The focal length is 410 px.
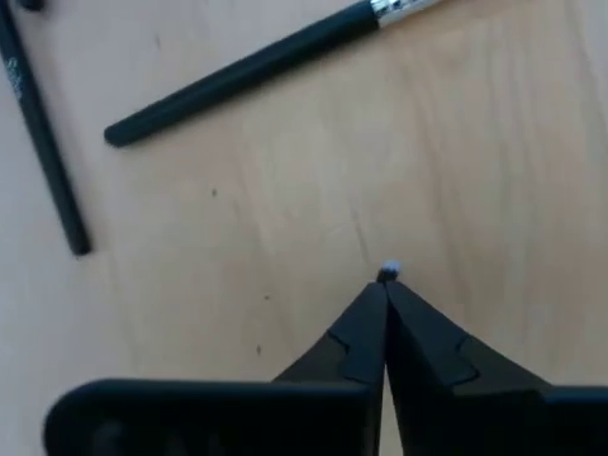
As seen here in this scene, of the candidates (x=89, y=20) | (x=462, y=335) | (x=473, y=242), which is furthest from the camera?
(x=89, y=20)

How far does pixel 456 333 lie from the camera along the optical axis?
0.073 meters

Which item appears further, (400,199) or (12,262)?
(12,262)

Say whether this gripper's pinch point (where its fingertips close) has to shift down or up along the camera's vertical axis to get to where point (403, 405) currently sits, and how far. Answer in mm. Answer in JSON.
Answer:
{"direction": "down", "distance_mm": 18}

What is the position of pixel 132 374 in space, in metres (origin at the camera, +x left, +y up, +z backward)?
(0.049, -0.042, -0.123)

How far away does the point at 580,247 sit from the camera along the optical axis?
0.089 meters

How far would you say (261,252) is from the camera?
0.109 m

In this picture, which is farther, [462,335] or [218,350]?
[218,350]

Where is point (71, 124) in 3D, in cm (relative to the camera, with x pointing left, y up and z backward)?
(6.6, 2.9, -12.4)

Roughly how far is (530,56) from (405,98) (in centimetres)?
3.0

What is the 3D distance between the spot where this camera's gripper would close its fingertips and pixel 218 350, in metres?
0.047

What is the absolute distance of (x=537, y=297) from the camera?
92mm

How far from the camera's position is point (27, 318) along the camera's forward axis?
130mm

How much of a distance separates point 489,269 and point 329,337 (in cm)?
4.6

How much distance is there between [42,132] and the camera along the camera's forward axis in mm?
124

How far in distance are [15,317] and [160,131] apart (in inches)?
2.87

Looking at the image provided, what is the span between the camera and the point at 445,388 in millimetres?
60

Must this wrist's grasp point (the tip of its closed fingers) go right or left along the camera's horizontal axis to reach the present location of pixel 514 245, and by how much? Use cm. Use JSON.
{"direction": "right", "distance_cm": 2.9}

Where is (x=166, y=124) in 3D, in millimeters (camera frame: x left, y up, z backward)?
(36, 28, -114)

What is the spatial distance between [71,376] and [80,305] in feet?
0.073

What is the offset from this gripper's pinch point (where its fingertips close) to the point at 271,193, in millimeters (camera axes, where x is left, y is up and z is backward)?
(29, 29, 0)

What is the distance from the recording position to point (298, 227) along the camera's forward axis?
0.106 m

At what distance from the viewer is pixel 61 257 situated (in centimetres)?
12.5

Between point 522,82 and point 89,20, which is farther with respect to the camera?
point 89,20

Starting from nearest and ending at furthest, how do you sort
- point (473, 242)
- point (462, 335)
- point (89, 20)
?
point (462, 335) < point (473, 242) < point (89, 20)

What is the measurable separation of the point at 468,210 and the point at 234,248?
0.060 meters

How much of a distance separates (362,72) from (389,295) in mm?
55
